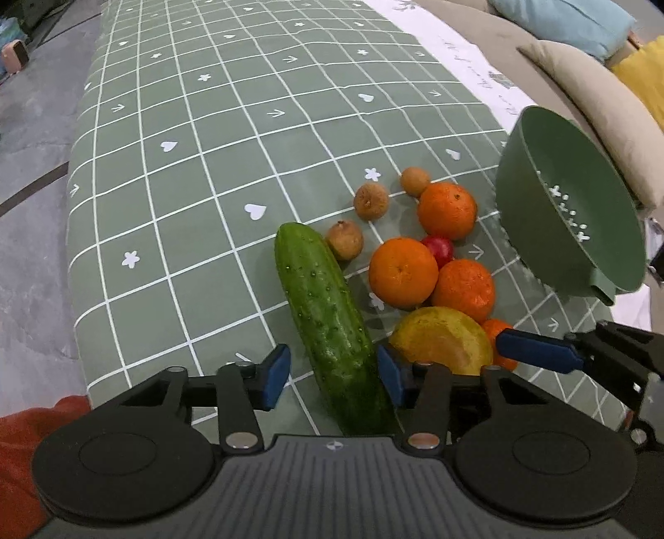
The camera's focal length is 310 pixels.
Could you tell me how far apart the surface at (488,423) and the surface at (241,344) really are?
15.2 cm
is the surface at (184,376) further away than 20 cm from cam
no
What distance separates the surface at (421,409) from the surface at (557,323)?
24.5 cm
In the actual world, the surface at (184,376) is how far from the surface at (120,144)?
24.4 cm
